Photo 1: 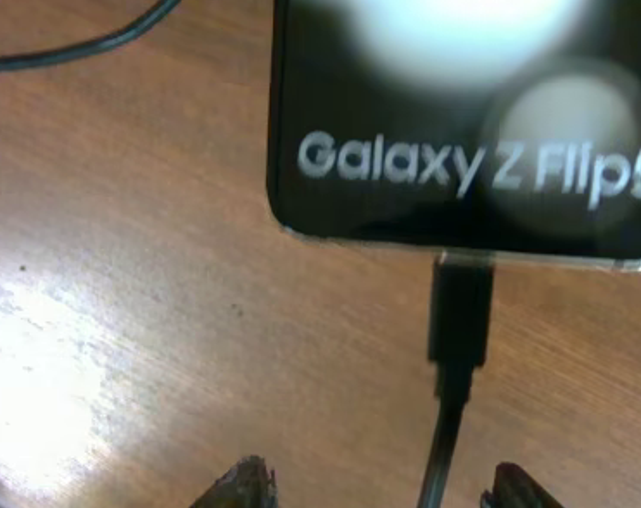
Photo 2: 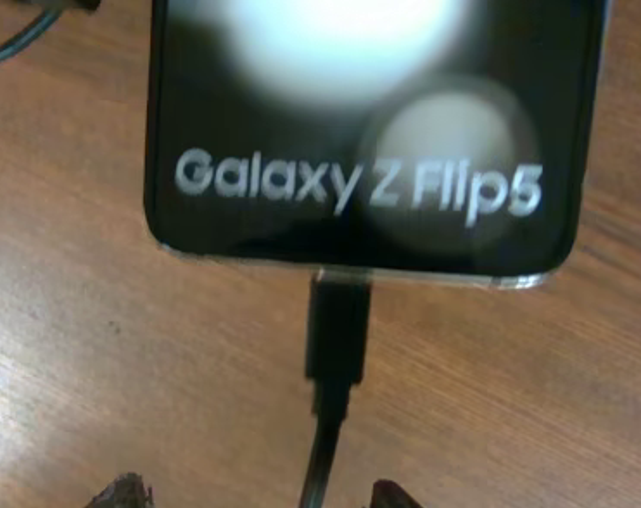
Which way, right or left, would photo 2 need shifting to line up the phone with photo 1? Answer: right
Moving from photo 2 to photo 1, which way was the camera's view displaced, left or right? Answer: left
